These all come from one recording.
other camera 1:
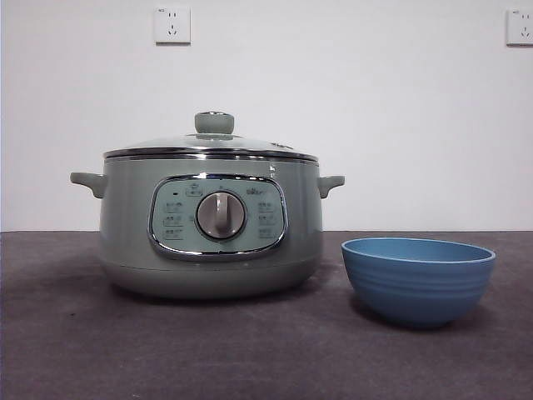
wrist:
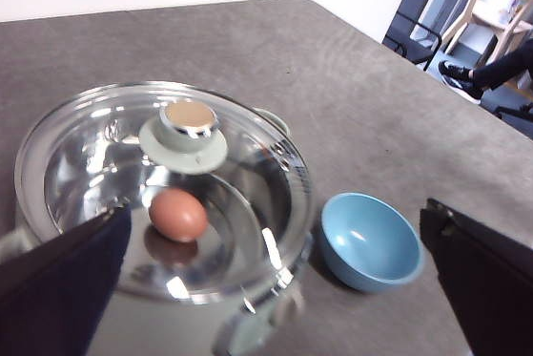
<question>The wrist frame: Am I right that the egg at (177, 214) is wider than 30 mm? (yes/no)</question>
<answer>yes</answer>
